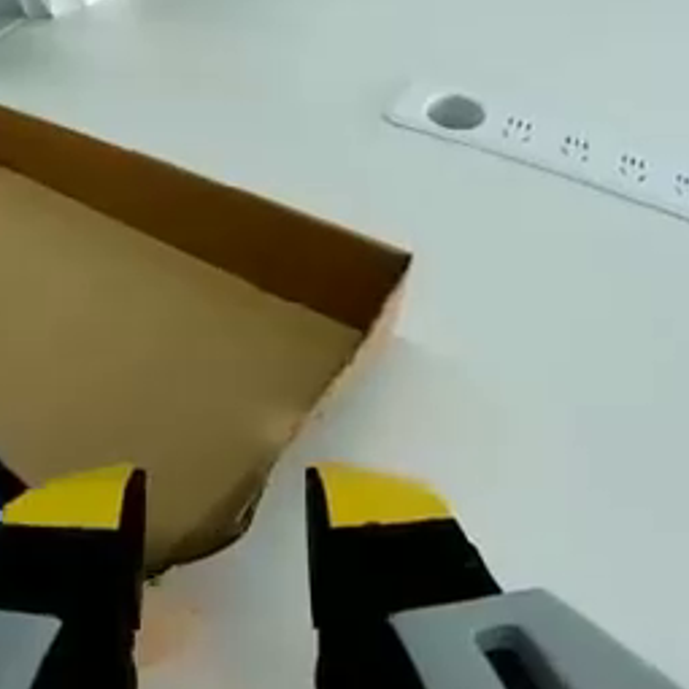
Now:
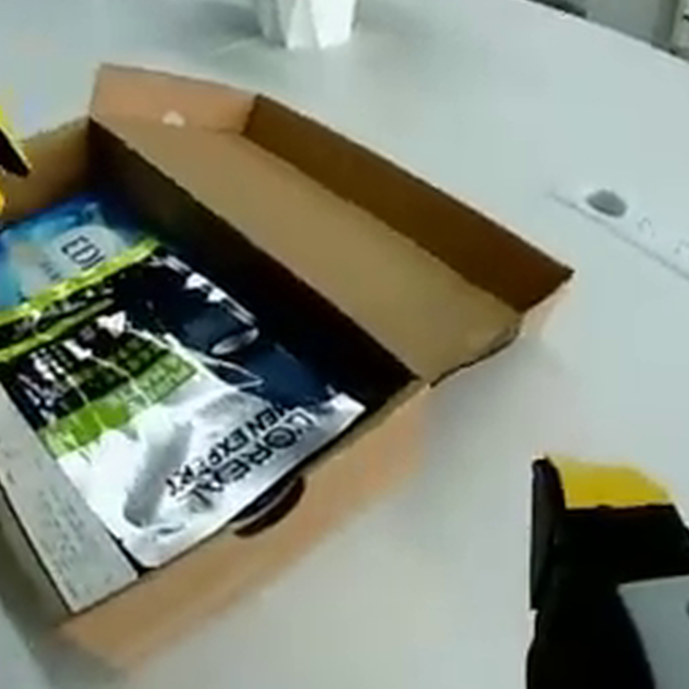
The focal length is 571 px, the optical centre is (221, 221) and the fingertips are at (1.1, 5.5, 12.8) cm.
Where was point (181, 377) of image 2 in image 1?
out of view
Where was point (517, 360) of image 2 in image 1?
[372, 378]
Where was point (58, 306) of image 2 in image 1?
out of view
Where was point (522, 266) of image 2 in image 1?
[339, 259]
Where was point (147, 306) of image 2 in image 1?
out of view
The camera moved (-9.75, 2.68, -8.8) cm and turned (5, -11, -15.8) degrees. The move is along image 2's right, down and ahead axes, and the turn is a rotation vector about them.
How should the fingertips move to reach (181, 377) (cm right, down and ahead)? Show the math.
In image 1: out of view, so can't triangulate
Estimated depth ≈ 24.3 cm
Right of the camera ≈ -1.8 cm
Down from the camera ≈ 6.9 cm
Offset = (right, down, depth) - fingertips = (-1.8, 6.9, 24.3) - (1.1, 5.5, 12.8) = (-2.9, 1.4, 11.5) cm
Would the fingertips close on that exact spot? no
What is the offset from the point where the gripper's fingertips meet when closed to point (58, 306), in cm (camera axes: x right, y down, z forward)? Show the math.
In image 1: out of view, so can't triangulate
Estimated depth ≈ 28.5 cm
Right of the camera ≈ -8.5 cm
Down from the camera ≈ 4.4 cm
Offset = (right, down, depth) - fingertips = (-8.5, 4.4, 28.5) - (1.1, 5.5, 12.8) = (-9.6, -1.1, 15.7) cm
Would the fingertips close on that exact spot? no
